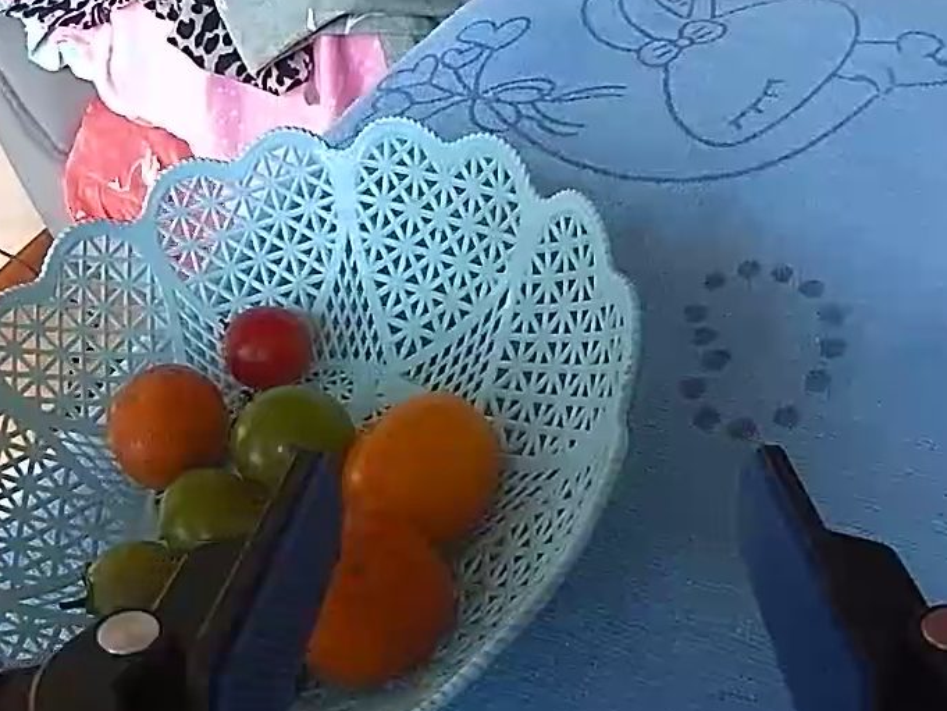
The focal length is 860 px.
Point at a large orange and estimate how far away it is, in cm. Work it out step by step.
Location: (430, 459)
Opposite edges: (360, 434), (494, 492)
Apparent size = sqrt((494 - 360)^2 + (492 - 434)^2) = 146 px
Physical size ≈ 3.6 cm
Depth = focal length * physical size / apparent size = 860 * 3.6 / 146 = 21.2 cm
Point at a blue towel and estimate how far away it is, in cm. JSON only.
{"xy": [917, 240], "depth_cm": 26.3}
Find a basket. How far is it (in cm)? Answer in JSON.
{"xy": [430, 272], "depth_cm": 26.8}
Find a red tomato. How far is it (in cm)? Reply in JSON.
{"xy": [267, 347], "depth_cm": 25.5}
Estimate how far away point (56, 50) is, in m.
1.253
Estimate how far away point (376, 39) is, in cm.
85.7
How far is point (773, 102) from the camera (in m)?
0.328
